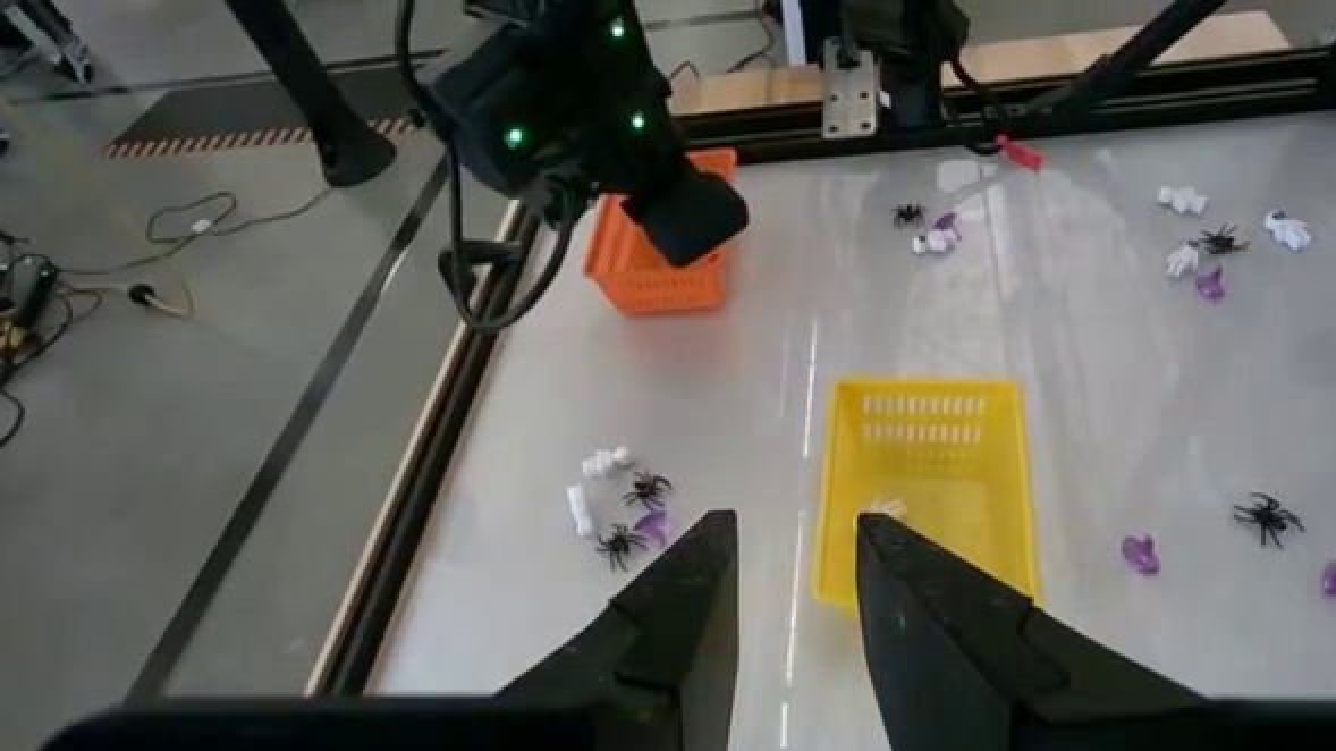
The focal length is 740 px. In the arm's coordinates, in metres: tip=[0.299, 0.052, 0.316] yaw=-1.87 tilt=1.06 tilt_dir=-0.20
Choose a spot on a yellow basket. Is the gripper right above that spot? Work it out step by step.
Yellow basket: at (931, 439)
Where the gripper would land: below the image
Offset right in the image: about 0.067 m
Offset up in the image: about 0.244 m
Image right, in the arm's axes = (cos(yaw), sin(yaw)) = (cos(-1.87), sin(-1.87)) = (-0.295, -0.956)
Image up, in the arm's axes = (-sin(yaw), cos(yaw)) = (0.956, -0.295)
Move = offset right * image right + offset up * image up = 0.067 * (-0.295, -0.956) + 0.244 * (0.956, -0.295) = (0.213, -0.136) m
New position = tip + move = (0.299, 0.052) + (0.213, -0.136) = (0.512, -0.084) m
Distance to move = sqrt(0.213^2 + (-0.136)^2) = 0.253 m
Lined up (within 0.02 m)? 0.253 >= 0.02, so no
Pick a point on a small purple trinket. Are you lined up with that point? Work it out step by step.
Small purple trinket: at (1137, 547)
Where the gripper would land: below the image
Offset right in the image: about 0.172 m
Offset up in the image: about 0.160 m
Image right, in the arm's axes = (cos(yaw), sin(yaw)) = (cos(-1.87), sin(-1.87)) = (-0.295, -0.956)
Image up, in the arm's axes = (-sin(yaw), cos(yaw)) = (0.956, -0.295)
Move = offset right * image right + offset up * image up = 0.172 * (-0.295, -0.956) + 0.160 * (0.956, -0.295) = (0.102, -0.212) m
New position = tip + move = (0.299, 0.052) + (0.102, -0.212) = (0.401, -0.160) m
Distance to move = sqrt(0.102^2 + (-0.212)^2) = 0.235 m
Lined up (within 0.02 m)? 0.235 >= 0.02, so no
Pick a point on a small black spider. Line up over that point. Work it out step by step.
Small black spider: at (652, 486)
Where the gripper would land: below the image
Offset right in the image: about -0.123 m
Offset up in the image: about 0.236 m
Image right, in the arm's axes = (cos(yaw), sin(yaw)) = (cos(-1.87), sin(-1.87)) = (-0.295, -0.956)
Image up, in the arm's axes = (-sin(yaw), cos(yaw)) = (0.956, -0.295)
Move = offset right * image right + offset up * image up = -0.123 * (-0.295, -0.956) + 0.236 * (0.956, -0.295) = (0.262, 0.048) m
New position = tip + move = (0.299, 0.052) + (0.262, 0.048) = (0.561, 0.100) m
Distance to move = sqrt(0.262^2 + 0.048^2) = 0.266 m
Lined up before moving (within 0.02 m)? 0.266 >= 0.02, so no
